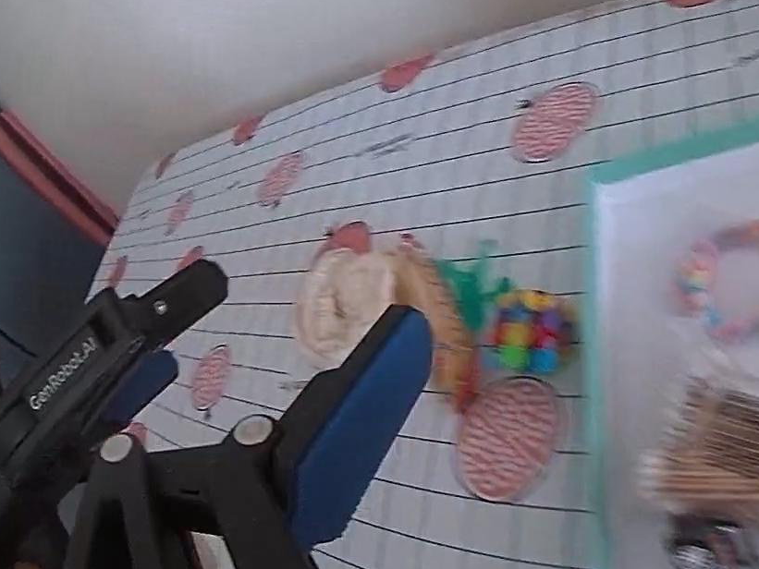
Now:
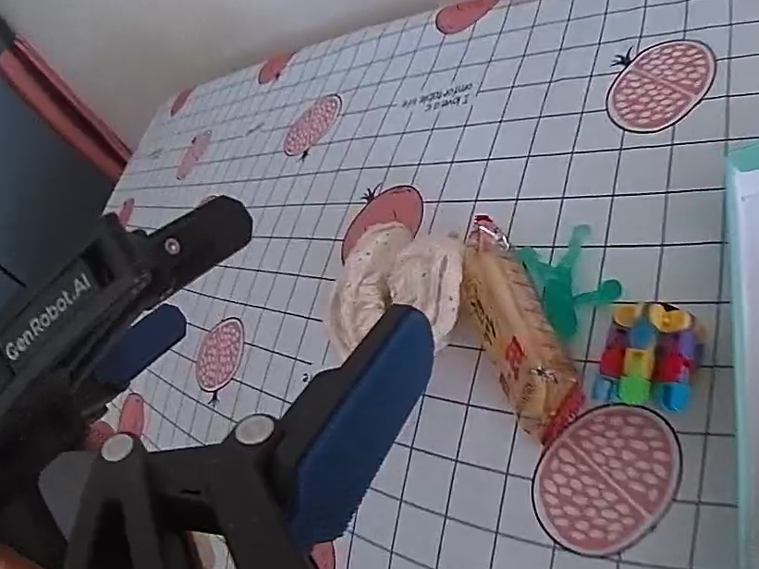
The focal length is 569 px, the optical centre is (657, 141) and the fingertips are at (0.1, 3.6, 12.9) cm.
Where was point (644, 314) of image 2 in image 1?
[520, 301]
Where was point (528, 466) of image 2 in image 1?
[449, 432]
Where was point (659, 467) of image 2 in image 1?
[544, 425]
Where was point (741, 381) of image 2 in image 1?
[595, 351]
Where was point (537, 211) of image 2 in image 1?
[456, 232]
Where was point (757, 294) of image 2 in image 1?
[618, 282]
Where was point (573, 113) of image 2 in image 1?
[485, 151]
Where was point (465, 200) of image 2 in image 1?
[403, 229]
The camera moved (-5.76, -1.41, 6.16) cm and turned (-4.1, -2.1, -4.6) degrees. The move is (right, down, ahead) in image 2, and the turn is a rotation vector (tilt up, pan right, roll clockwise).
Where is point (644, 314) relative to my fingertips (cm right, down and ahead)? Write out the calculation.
In image 1: (520, 301)
Lens distortion: too large to triangulate
Depth ≈ 21.0 cm
Right of the camera ≈ -0.5 cm
Down from the camera ≈ 6.6 cm
Offset = (right, down, depth) - fingertips = (-0.5, 6.6, 21.0) - (0.1, 3.6, 12.9) = (-0.6, 3.0, 8.1) cm
If I closed now, would that point be between the fingertips? no
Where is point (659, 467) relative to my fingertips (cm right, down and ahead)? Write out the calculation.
In image 1: (544, 425)
Lens distortion: too large to triangulate
Depth ≈ 20.6 cm
Right of the camera ≈ 0.1 cm
Down from the camera ≈ 13.4 cm
Offset = (right, down, depth) - fingertips = (0.1, 13.4, 20.6) - (0.1, 3.6, 12.9) = (0.0, 9.8, 7.7) cm
If I closed now, would that point be between the fingertips? no
